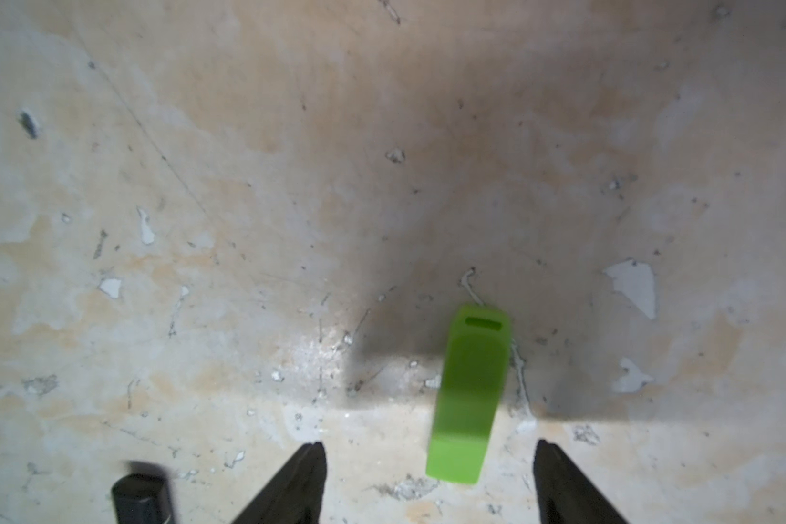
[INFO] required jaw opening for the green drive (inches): 0.7
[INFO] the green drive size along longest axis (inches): 2.0
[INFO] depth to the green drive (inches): 3.7
